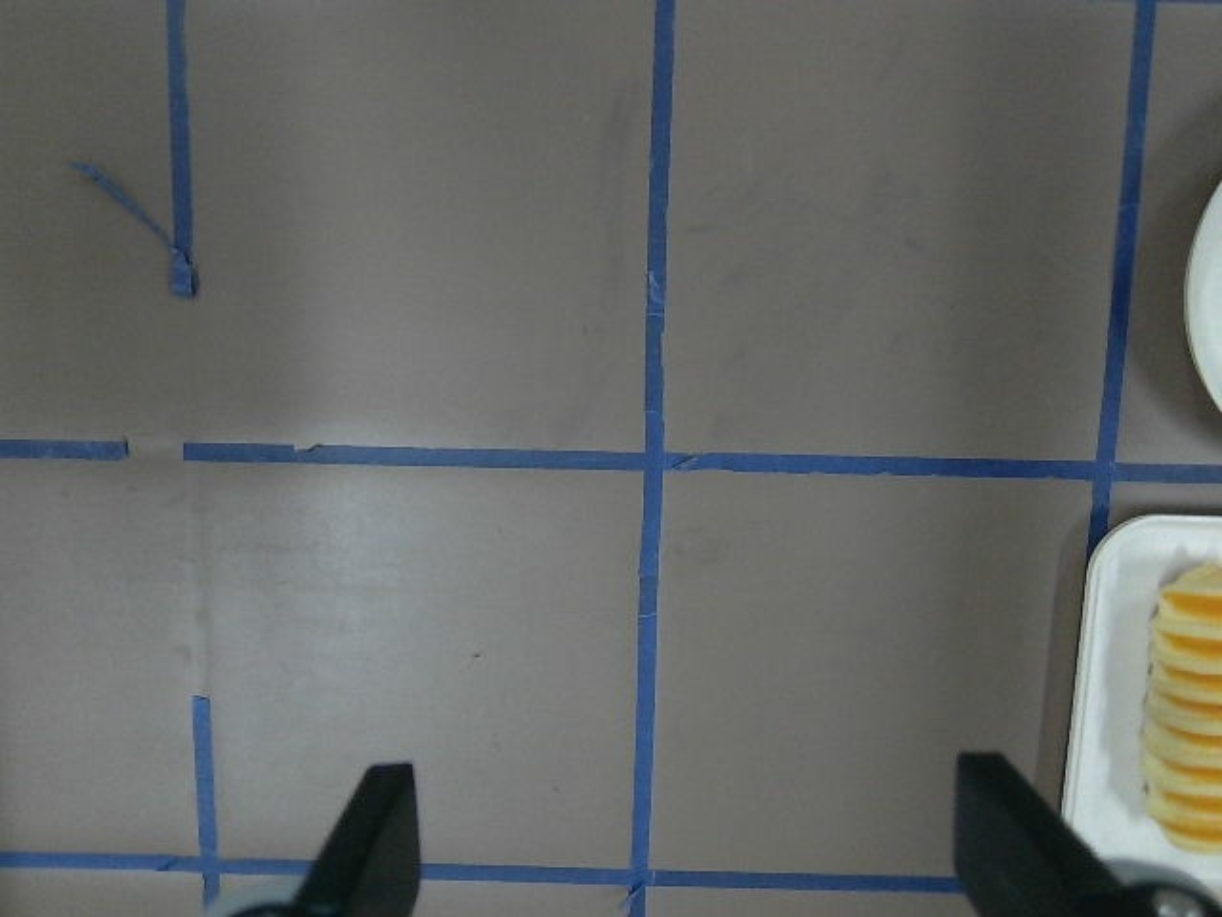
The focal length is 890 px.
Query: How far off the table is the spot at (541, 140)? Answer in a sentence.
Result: It's 0.000 metres up.
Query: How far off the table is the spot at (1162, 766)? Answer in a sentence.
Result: It's 0.027 metres up.
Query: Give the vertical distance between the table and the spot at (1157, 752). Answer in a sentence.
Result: It's 0.026 metres up.
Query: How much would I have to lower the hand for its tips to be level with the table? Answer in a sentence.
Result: The drop is 0.314 metres.
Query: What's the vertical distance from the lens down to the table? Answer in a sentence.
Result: It's 0.464 metres up.
